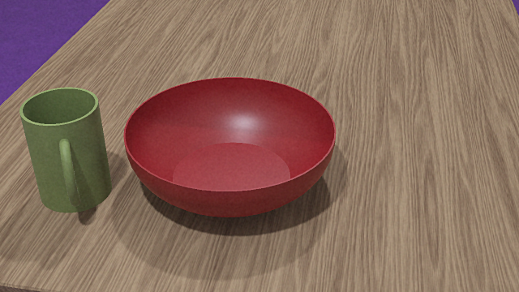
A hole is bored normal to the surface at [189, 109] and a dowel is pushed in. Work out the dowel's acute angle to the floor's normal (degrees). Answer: 60
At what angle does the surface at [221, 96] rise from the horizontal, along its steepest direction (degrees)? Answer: 70
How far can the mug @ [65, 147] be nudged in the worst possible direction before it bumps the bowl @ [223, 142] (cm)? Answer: 2.1
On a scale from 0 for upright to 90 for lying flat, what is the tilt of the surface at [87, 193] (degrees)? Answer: 0
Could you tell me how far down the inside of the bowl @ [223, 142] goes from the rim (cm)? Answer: 6.7
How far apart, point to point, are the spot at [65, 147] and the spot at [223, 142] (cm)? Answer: 22.5
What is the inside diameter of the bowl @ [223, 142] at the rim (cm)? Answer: 22.7
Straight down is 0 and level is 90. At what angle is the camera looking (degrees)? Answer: 56
